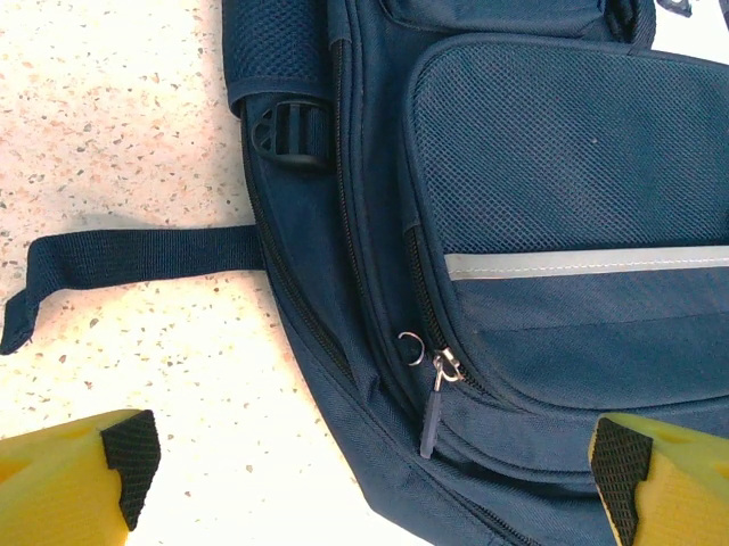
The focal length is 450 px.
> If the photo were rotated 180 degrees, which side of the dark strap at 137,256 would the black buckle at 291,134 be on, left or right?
left
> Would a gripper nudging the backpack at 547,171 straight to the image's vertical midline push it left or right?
left
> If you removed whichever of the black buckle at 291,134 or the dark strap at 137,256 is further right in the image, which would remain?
the dark strap
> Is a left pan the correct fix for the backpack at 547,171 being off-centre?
no
